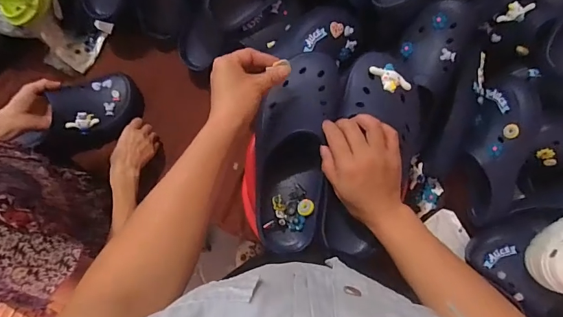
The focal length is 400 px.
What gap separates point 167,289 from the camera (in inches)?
14.91

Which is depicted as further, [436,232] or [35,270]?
[436,232]

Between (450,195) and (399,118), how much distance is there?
366 millimetres

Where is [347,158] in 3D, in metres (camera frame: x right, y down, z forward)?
(0.082, 0.001, 0.489)

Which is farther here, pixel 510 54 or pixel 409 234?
pixel 510 54

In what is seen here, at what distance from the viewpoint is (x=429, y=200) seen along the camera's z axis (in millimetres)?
829

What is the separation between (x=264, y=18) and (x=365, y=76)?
300 millimetres

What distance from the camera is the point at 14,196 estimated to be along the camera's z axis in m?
0.518

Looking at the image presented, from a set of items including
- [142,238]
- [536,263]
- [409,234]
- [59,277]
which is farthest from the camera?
[536,263]

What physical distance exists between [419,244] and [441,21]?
42.8 centimetres

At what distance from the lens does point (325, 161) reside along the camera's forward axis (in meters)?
0.508

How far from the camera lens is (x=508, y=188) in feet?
2.425

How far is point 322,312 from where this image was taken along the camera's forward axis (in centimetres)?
26.3

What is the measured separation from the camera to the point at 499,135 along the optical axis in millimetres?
716

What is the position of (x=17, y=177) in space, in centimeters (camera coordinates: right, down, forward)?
(-38.0, 2.9, 58.4)

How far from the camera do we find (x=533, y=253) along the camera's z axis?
0.672 metres

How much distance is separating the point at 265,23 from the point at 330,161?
1.319 feet

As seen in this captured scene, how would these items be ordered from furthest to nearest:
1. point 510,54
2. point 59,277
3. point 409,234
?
point 510,54
point 59,277
point 409,234

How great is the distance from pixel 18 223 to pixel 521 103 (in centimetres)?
80.4

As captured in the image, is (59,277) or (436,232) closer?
(59,277)

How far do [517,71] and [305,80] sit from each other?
48.3cm

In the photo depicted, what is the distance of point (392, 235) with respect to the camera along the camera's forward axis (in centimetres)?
47.6

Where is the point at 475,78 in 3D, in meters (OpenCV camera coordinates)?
(0.385, -0.158, 0.789)
